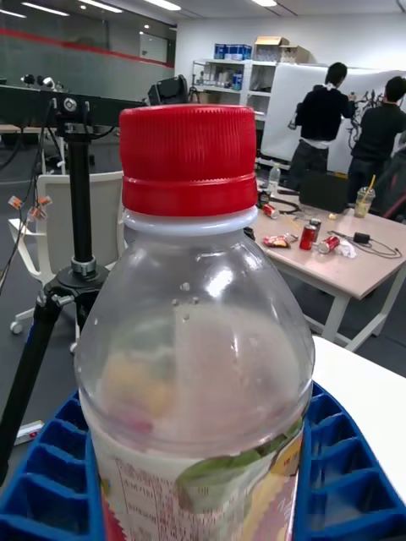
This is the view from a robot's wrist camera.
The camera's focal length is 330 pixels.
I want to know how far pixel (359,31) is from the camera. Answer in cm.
543.9 cm.

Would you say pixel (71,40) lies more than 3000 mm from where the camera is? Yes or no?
Yes.

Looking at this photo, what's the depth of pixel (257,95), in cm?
641.1 cm.

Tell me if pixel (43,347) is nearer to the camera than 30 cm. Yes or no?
No.

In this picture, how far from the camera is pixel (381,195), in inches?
100.1 in.

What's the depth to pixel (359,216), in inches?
77.1 in.

